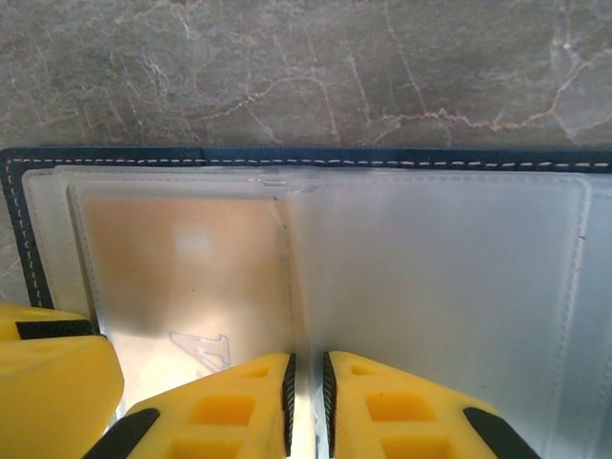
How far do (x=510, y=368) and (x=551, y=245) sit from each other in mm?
29

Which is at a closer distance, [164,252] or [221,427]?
[221,427]

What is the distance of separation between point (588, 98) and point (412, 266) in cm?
4.4

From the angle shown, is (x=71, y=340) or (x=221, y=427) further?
(x=71, y=340)

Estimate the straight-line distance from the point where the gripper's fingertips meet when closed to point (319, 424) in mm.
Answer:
16

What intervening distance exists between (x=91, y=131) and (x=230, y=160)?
0.130 ft

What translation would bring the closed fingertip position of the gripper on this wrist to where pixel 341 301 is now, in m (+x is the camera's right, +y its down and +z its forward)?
(0.007, -0.019, -0.010)

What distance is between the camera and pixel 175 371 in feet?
0.32

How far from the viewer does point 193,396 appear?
67 millimetres

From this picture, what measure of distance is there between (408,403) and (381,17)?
73mm

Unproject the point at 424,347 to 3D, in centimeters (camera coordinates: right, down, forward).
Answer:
(2.5, 2.7, 8.2)

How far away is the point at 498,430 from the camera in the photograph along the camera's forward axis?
0.186ft

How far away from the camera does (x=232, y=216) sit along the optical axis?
0.08m

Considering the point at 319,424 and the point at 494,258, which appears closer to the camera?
the point at 494,258

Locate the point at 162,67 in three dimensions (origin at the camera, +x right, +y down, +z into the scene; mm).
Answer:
(-33, -36, 84)

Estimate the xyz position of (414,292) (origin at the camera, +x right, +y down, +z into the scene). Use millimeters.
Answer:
(22, 14, 79)

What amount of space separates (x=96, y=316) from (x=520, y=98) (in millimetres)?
113

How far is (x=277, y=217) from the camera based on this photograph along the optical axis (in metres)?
0.08

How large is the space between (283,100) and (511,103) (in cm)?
4.5

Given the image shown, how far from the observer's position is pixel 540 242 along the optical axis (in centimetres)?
7.3

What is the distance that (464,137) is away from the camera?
7.3cm

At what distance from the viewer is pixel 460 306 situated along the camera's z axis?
3.09 inches

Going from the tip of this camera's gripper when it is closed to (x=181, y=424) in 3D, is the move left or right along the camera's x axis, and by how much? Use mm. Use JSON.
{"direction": "left", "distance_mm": 21}

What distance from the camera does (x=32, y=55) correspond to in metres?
0.09
